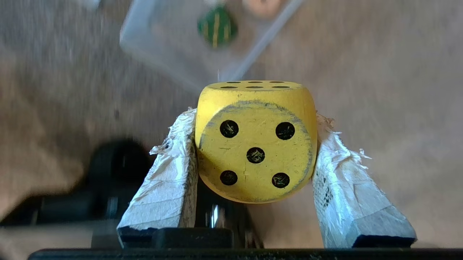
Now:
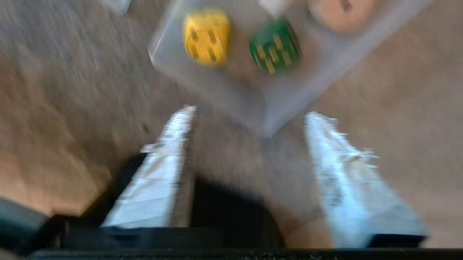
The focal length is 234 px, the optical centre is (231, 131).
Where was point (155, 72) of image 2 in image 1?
[124, 60]
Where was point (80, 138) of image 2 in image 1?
[52, 130]
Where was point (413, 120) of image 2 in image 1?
[333, 90]
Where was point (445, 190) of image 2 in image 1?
[368, 150]
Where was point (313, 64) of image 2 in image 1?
[252, 47]
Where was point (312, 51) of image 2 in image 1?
[249, 36]
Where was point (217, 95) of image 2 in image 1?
[179, 79]
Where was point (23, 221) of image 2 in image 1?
out of view
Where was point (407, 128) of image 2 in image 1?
[329, 97]
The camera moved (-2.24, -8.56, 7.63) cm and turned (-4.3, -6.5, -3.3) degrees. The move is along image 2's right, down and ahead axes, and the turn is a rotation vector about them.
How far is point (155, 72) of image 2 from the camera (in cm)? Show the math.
Same point in image 1: (124, 60)
Lens distortion: small
Corrected for the turn = (124, 60) rotated by (4.3, 6.5, 3.3) degrees = (157, 39)
Parallax in y = 39 - 72 = -33 px
Pixels from centre = 39 - 131 = -92 px
Depth = (focal length × move down - pixels from centre × move ahead) / parallax = (234 × (-8.56) - (-92) × 7.63) / (-33) = (-2003.04 - (-701.96)) / (-33) = -1301.08 / (-33) = 39.4 cm
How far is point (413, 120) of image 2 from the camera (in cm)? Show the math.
Same point in image 1: (333, 90)
Lens distortion: small
Corrected for the turn = (333, 90) rotated by (4.3, 6.5, 3.3) degrees = (371, 76)
Parallax in y = 76 - 120 = -44 px
Pixels from centre = 76 - 131 = -55 px
Depth = (focal length × move down - pixels from centre × move ahead) / parallax = (234 × (-8.56) - (-55) × 7.63) / (-44) = (-2003.04 - (-419.65)) / (-44) = -1583.39 / (-44) = 36.0 cm
